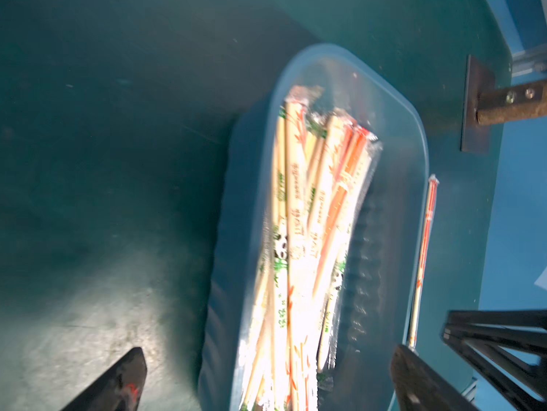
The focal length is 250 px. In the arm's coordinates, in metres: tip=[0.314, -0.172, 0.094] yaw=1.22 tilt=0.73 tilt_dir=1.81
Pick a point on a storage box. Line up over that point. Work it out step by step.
Storage box: at (402, 185)
Spot straight below the gripper: (247, 318)
Offset right in the picture ≈ 0.157 m
Offset up in the picture ≈ 0.050 m
Picture right, in the arm's axes = (cos(yaw), sin(yaw)) = (cos(1.22), sin(1.22)) = (0.344, 0.939)
Picture up, in the arm's axes = (-sin(yaw), cos(yaw)) = (-0.939, 0.344)
Move = offset right × picture right + offset up × picture up = 0.157 × (0.344, 0.939) + 0.050 × (-0.939, 0.344) = (0.007, 0.165) m
Target = tip + move = (0.314, -0.172) + (0.007, 0.165) = (0.321, -0.007) m
Length of the move = √(0.007² + 0.165²) = 0.165 m
Lined up before the move (within 0.02 m)? 0.165 ≥ 0.02, so no
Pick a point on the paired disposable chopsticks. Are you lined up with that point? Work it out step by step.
Paired disposable chopsticks: at (301, 238)
Spot straight below the gripper: (247, 318)
Offset right in the picture ≈ 0.069 m
Offset up in the picture ≈ 0.016 m
Picture right, in the arm's axes = (cos(yaw), sin(yaw)) = (cos(1.22), sin(1.22)) = (0.344, 0.939)
Picture up, in the arm's axes = (-sin(yaw), cos(yaw)) = (-0.939, 0.344)
Move = offset right × picture right + offset up × picture up = 0.069 × (0.344, 0.939) + 0.016 × (-0.939, 0.344) = (0.009, 0.070) m
Target = tip + move = (0.314, -0.172) + (0.009, 0.070) = (0.323, -0.102) m
Length of the move = √(0.009² + 0.070²) = 0.071 m
Lined up (within 0.02 m)? 0.071 ≥ 0.02, so no
